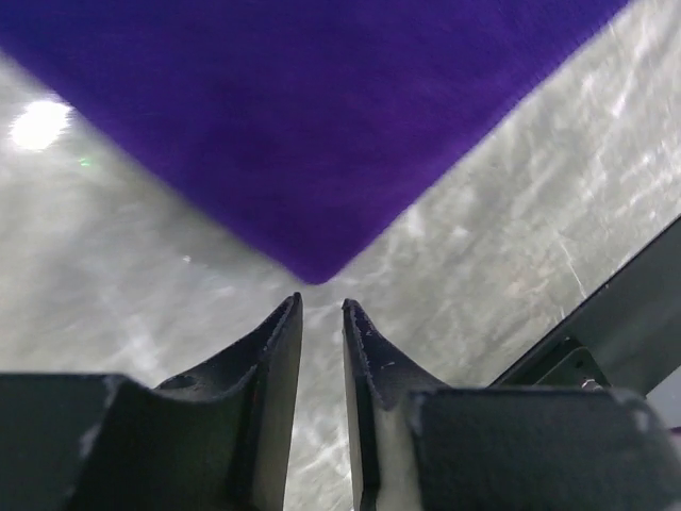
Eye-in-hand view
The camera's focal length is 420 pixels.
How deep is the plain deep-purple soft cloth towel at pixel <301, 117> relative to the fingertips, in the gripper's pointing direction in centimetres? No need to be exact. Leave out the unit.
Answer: 6
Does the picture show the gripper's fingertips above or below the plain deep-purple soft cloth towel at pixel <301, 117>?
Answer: below
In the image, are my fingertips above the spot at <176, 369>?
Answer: yes
